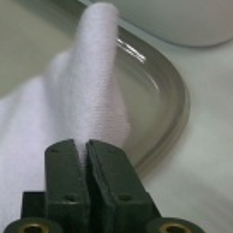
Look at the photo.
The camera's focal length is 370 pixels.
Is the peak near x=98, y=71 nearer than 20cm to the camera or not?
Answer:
yes
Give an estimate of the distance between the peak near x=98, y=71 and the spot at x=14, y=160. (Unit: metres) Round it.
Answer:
about 0.04m
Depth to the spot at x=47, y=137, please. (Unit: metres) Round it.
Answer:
about 0.13m
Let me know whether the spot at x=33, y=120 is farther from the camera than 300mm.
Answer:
no
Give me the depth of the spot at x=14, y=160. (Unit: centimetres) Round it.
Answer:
about 12cm
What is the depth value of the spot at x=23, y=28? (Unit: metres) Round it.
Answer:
about 0.19m
